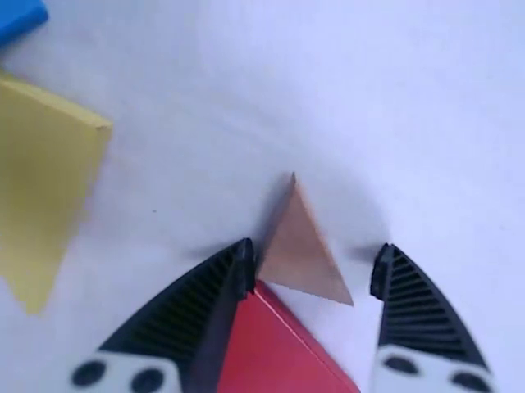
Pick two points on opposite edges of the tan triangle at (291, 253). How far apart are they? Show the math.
True span ≈ 2.5 cm
Edge pixels: (257, 269), (323, 239)
Span in the image = √((323 − 257)² + (269 − 239)²) = 72 px
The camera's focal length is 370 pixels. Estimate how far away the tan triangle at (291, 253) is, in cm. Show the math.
Distance from the camera = focal length × true span ÷ span in the image = 370 × 2.5 ÷ 72 = 12.8 cm
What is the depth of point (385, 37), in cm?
10.2
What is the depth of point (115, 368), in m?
0.074
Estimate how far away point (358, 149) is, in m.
0.113
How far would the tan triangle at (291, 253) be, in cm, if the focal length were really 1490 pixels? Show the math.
Distance from the camera = focal length × true span ÷ span in the image = 1490 × 2.5 ÷ 72 = 51.7 cm
